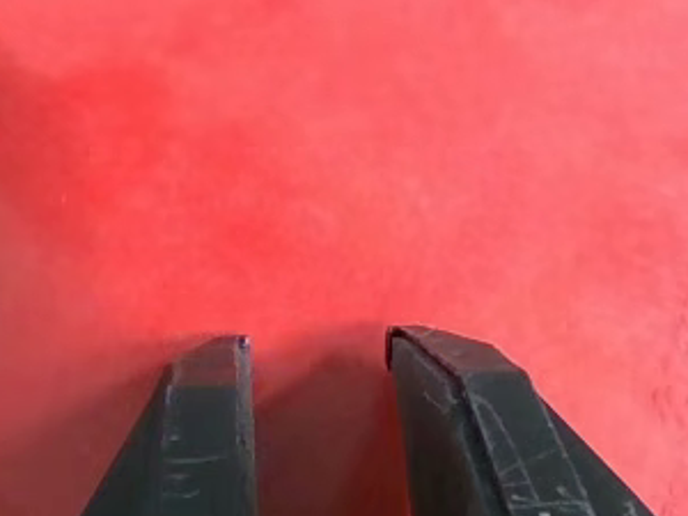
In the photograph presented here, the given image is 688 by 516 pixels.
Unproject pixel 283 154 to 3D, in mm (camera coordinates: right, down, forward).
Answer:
(-9, -14, 124)

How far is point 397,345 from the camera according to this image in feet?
0.347

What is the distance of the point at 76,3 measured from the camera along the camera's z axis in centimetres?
12.7

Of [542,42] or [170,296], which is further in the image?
[542,42]

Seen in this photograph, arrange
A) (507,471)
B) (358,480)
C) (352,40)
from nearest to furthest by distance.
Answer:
(507,471), (358,480), (352,40)

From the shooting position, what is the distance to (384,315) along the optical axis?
116 millimetres

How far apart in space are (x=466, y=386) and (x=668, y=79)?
0.280ft

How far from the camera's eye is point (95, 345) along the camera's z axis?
104 mm

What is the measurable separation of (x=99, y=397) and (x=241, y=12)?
6.4cm

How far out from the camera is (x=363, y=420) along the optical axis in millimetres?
108

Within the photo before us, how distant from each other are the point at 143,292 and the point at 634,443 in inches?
2.47

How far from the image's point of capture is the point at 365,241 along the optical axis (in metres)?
0.121

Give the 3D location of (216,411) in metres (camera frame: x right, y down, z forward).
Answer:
(-0.011, 0.014, 0.079)

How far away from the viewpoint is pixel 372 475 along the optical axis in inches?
4.10

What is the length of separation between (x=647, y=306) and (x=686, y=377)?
0.035 feet

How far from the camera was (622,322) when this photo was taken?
12.4 cm

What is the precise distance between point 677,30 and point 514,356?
2.69 inches

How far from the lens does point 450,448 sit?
0.079 m

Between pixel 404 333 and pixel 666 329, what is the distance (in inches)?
1.54

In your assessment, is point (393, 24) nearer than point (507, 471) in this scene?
No

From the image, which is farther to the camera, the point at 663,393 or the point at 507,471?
the point at 663,393

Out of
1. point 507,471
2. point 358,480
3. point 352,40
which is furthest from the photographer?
point 352,40

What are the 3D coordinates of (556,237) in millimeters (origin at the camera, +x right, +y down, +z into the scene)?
(29, -3, 128)
